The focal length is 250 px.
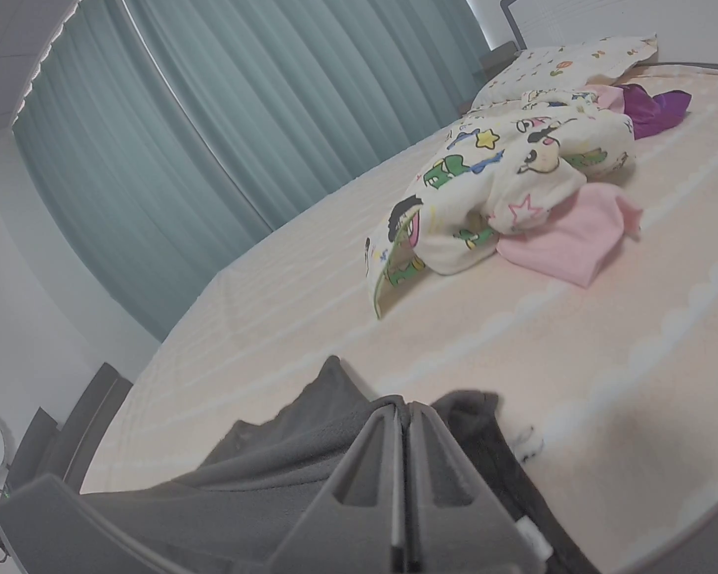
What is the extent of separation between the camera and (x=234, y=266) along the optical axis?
43.52 inches

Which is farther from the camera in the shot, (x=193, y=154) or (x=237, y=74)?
(x=193, y=154)

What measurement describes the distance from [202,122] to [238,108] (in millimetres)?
247

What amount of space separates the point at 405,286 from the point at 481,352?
11.7 centimetres

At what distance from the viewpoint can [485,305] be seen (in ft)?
0.58

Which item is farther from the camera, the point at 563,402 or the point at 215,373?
the point at 215,373

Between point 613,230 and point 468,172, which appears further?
point 468,172

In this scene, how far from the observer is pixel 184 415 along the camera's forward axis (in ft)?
1.09

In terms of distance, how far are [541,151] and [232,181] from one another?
1697 mm

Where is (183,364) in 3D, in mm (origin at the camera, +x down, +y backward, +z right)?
(172, -508, -393)

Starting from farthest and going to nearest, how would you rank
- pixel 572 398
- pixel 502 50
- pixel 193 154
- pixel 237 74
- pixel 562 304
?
pixel 193 154, pixel 237 74, pixel 502 50, pixel 562 304, pixel 572 398

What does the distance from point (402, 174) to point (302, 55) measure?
1124mm

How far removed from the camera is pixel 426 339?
190 millimetres

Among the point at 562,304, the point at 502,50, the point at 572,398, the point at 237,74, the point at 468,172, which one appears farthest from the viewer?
the point at 237,74

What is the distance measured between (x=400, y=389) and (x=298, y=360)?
137mm

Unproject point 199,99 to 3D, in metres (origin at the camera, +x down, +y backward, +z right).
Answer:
(-1.053, -1.154, -0.962)

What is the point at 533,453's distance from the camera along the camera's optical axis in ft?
0.30

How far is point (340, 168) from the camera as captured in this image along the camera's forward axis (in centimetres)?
142.0

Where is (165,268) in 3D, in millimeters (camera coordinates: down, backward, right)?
(-127, -1784, -1531)

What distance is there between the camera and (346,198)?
0.79 meters

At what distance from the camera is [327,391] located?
0.20 m

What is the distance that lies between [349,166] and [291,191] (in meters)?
0.38

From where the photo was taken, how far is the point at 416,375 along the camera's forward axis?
0.562 ft
